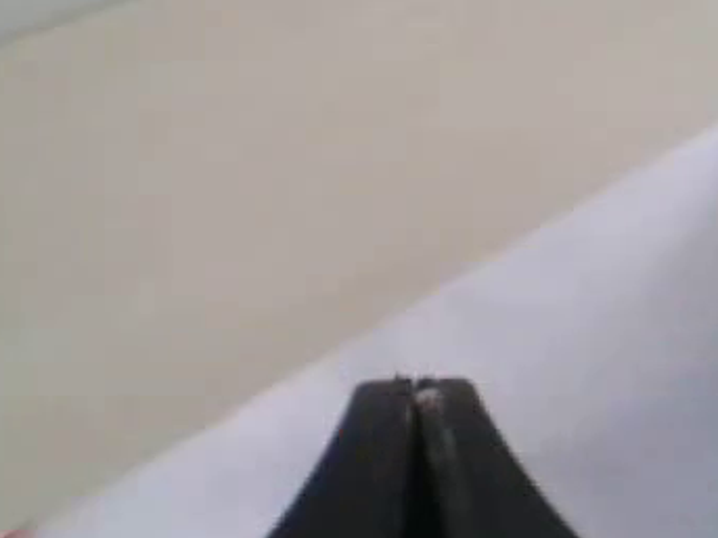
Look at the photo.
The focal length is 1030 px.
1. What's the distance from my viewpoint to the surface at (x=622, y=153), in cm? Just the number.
34.1
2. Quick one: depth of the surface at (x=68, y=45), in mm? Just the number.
364
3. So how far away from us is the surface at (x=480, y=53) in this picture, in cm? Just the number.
36.7
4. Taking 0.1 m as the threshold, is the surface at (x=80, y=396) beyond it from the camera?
yes
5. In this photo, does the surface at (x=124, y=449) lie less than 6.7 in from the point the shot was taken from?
no
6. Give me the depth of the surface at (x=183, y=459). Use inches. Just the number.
11.0
